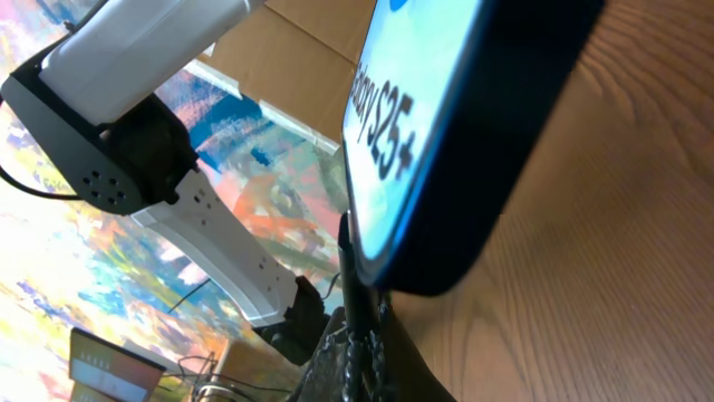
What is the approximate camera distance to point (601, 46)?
1.304ft

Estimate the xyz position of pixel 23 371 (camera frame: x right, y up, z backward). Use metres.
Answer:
(-1.657, -0.864, -1.808)

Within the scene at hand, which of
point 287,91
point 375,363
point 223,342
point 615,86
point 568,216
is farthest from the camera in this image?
point 223,342

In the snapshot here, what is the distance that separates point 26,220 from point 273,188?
933mm

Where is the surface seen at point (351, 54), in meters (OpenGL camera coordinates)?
(-0.004, 0.321, -0.802)

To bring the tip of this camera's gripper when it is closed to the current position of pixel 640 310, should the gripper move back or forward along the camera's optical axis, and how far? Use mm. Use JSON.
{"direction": "forward", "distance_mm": 143}

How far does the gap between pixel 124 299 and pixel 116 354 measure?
20.6 cm

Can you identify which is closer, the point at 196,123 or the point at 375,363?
the point at 375,363

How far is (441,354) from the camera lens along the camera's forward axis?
386 mm

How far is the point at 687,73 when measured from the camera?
0.956 ft

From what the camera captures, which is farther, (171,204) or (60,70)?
(171,204)

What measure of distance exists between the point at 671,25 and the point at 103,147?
0.504 metres

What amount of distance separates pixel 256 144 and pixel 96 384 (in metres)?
1.259

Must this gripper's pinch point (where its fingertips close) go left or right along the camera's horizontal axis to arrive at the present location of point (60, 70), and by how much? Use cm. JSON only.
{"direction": "left", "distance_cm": 20.1}

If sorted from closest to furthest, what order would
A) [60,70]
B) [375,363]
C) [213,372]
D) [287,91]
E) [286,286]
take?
1. [375,363]
2. [60,70]
3. [286,286]
4. [287,91]
5. [213,372]

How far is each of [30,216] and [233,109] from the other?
0.905 m

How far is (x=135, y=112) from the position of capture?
30.5 centimetres

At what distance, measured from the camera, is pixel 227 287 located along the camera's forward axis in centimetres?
40.3

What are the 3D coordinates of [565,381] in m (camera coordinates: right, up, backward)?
(0.153, -0.132, -0.259)

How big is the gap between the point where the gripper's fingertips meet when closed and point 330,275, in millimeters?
1151

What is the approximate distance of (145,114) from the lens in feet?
1.024

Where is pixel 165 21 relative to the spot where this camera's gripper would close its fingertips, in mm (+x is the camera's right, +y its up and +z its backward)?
(-119, 147, -133)

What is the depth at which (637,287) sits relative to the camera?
0.247 meters

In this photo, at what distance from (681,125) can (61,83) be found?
0.457m

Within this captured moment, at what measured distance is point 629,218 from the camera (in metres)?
0.275

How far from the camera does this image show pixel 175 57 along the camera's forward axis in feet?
0.825

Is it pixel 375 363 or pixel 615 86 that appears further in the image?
pixel 615 86
